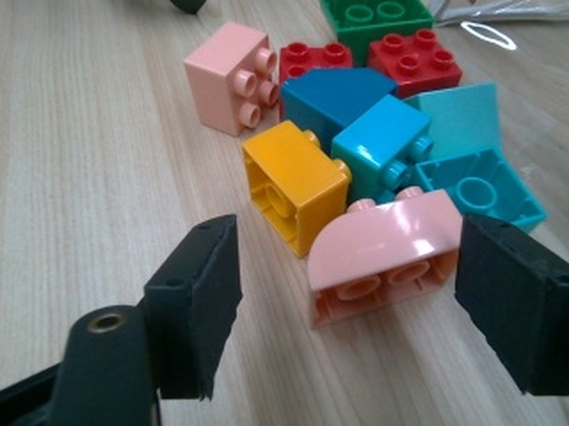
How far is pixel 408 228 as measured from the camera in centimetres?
10.5

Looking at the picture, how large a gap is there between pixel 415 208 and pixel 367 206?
0.014 m

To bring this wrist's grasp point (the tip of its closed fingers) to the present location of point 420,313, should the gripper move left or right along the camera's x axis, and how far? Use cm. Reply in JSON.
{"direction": "right", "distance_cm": 2.7}

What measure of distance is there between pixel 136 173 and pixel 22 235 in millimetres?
44

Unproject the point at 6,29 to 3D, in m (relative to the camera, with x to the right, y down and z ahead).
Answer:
(-0.146, -0.097, 0.216)

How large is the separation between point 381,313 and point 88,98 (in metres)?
0.161

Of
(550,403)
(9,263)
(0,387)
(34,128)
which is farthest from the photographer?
(34,128)

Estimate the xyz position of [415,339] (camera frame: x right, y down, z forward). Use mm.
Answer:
(42, 41, 120)

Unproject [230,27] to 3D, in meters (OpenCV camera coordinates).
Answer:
(-0.021, -0.075, 0.157)

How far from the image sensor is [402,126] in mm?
126

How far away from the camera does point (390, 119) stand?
0.419 feet

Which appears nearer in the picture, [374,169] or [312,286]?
[312,286]

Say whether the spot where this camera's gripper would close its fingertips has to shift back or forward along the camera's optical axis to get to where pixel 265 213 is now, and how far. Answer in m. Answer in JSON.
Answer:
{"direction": "forward", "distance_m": 0.033}

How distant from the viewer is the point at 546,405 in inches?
3.84

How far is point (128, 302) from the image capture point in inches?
5.15

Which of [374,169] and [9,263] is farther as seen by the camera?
[9,263]

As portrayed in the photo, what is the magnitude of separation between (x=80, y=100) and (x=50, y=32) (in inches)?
2.41

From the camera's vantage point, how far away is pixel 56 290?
134 millimetres

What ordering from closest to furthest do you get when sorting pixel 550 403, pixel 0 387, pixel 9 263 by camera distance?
pixel 550 403, pixel 0 387, pixel 9 263

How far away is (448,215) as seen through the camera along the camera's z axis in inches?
4.18

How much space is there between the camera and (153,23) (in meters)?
0.216

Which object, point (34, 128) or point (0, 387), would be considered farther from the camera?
point (34, 128)

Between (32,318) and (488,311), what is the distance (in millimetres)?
134

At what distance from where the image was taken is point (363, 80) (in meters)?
0.139

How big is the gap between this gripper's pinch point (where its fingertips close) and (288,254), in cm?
3.2

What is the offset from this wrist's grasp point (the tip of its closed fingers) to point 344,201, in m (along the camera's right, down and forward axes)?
(0.002, -0.010, 0.014)
